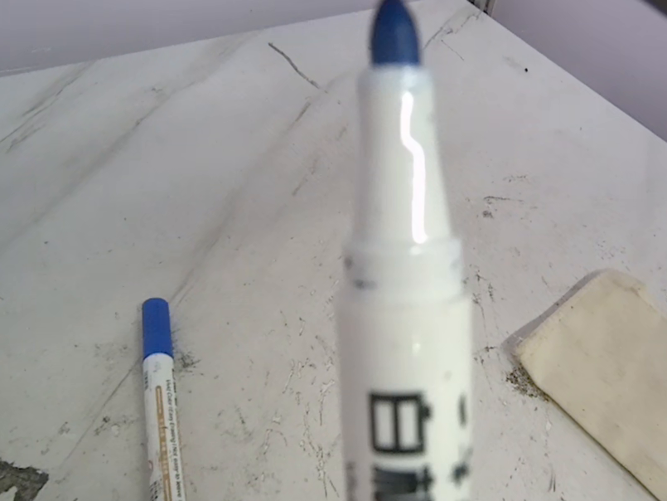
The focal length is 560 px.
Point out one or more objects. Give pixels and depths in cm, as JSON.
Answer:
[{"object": "pen", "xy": [406, 372], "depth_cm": 4.9}]

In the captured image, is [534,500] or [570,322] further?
[570,322]

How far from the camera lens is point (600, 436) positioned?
283 millimetres

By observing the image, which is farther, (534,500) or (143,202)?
(143,202)

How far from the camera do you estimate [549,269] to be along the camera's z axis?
0.377 m

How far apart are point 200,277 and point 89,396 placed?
0.086 metres

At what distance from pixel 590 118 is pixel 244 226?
0.360 metres

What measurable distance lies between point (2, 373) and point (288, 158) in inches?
8.58

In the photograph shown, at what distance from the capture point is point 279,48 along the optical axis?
1.728 feet

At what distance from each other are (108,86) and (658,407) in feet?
1.394

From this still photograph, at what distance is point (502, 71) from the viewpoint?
56.7cm

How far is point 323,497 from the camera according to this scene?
9.89 inches

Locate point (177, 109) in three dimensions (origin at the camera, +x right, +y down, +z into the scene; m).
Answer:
(-0.107, -0.091, 0.444)

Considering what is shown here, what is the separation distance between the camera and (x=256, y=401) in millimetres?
284

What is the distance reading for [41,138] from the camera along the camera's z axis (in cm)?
40.0

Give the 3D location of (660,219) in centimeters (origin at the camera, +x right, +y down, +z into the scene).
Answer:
(27.3, -2.5, 43.7)

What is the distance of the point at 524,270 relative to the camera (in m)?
0.374

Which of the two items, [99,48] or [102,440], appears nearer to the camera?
[102,440]
